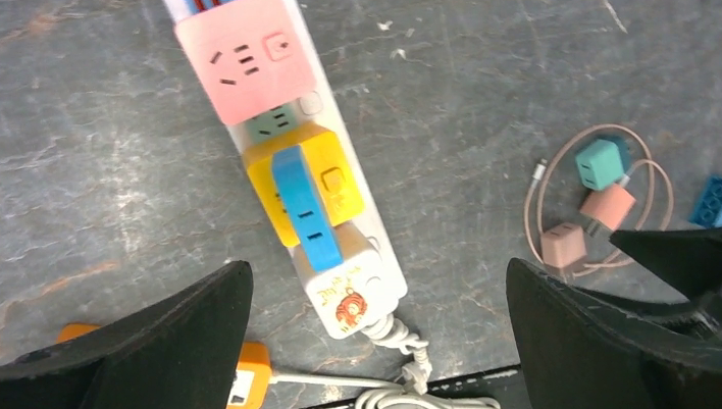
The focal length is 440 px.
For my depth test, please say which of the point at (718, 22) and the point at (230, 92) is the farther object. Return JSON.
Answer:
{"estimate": "point at (718, 22)"}
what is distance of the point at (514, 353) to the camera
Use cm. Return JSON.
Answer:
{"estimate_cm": 49.5}
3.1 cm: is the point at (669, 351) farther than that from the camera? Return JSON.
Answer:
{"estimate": true}
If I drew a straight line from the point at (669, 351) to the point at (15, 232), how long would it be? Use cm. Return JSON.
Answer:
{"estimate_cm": 37.9}
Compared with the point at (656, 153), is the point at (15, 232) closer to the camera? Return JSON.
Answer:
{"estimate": true}
